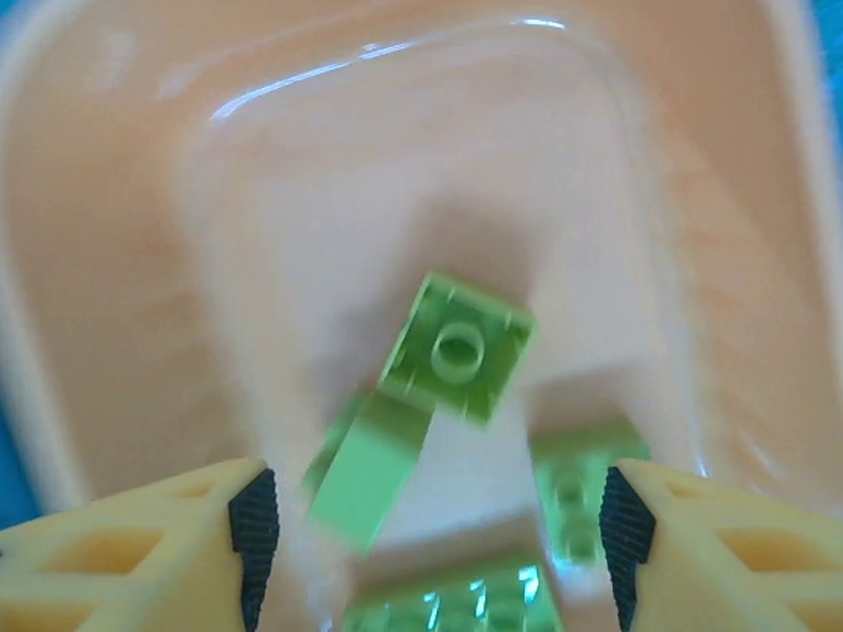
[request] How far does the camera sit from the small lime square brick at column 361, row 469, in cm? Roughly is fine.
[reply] 15 centimeters
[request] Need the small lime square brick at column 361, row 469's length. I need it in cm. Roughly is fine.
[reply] 4 centimeters
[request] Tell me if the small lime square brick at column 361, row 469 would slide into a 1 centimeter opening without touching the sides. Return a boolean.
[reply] false
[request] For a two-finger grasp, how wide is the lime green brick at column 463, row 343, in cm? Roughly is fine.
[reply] 3 centimeters
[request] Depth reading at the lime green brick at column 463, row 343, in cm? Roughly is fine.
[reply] 15 centimeters
